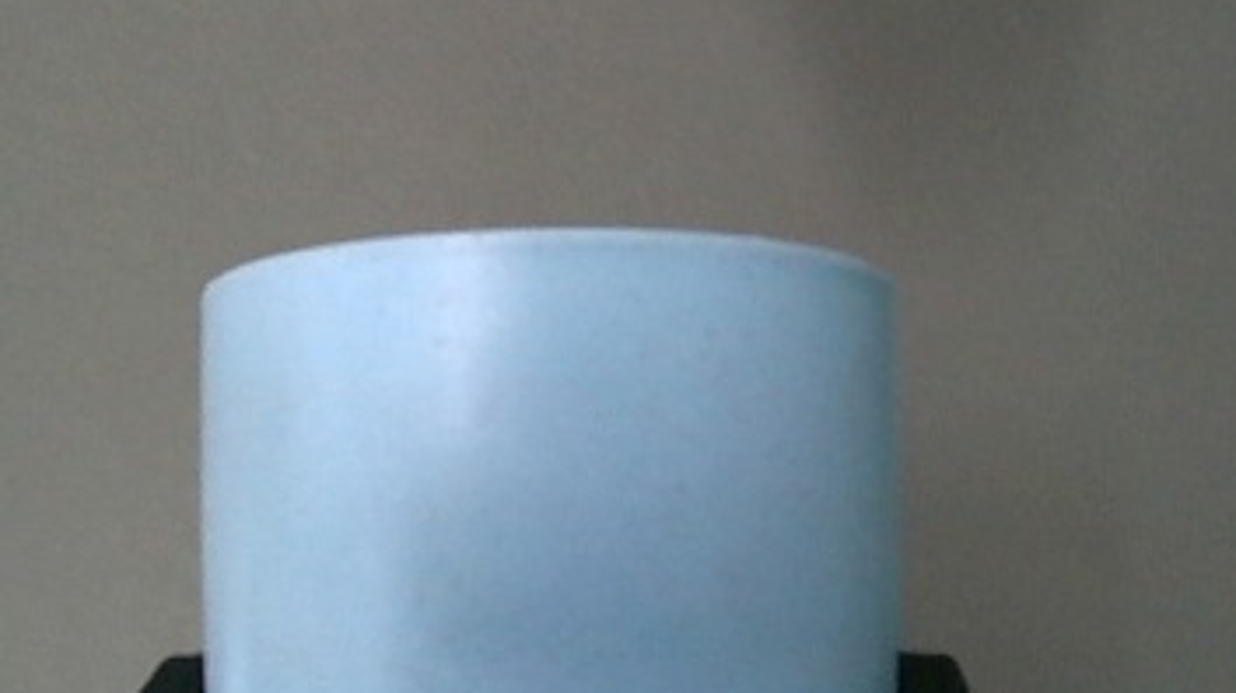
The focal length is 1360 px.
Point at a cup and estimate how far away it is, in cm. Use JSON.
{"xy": [551, 488], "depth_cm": 11.0}
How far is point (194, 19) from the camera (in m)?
0.360
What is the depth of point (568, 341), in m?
0.111
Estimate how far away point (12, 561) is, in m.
0.387
